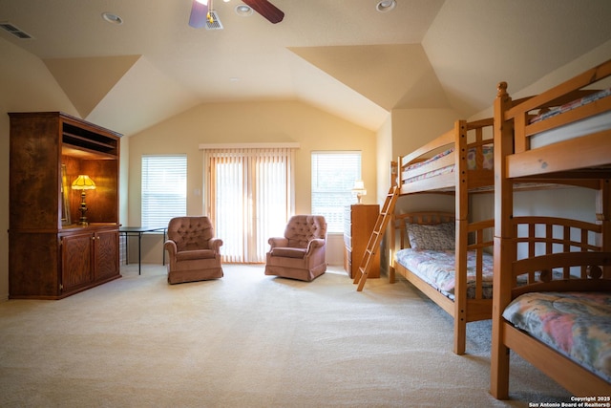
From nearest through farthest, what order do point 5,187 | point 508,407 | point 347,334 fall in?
point 508,407 → point 347,334 → point 5,187

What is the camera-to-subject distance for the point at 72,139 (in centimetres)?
414

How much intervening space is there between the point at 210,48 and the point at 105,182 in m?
2.85

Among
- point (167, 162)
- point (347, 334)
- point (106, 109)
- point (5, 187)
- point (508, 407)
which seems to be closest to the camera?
point (508, 407)

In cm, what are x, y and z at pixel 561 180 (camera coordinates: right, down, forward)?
(191, -18, 210)

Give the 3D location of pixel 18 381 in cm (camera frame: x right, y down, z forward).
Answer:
(-190, 118, 187)

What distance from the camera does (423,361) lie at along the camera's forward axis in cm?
210

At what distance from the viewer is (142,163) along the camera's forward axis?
577cm

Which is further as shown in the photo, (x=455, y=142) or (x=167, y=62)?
(x=167, y=62)

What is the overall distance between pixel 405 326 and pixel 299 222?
2.70 meters

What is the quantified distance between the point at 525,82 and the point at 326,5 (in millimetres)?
2334

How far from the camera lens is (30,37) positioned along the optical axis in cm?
345

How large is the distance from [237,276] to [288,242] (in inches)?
40.6

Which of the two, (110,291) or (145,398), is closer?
(145,398)

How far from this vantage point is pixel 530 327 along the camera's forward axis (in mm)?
1459

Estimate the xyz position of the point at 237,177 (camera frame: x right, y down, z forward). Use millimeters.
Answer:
(-1365, -535, 5641)

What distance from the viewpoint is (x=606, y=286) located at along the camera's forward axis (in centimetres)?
176

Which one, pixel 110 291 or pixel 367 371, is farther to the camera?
pixel 110 291

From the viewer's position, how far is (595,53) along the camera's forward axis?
93.7 inches

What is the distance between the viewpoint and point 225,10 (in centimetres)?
298

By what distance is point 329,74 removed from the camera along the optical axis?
400cm

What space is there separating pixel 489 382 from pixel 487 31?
306cm

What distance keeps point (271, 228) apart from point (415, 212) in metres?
2.70
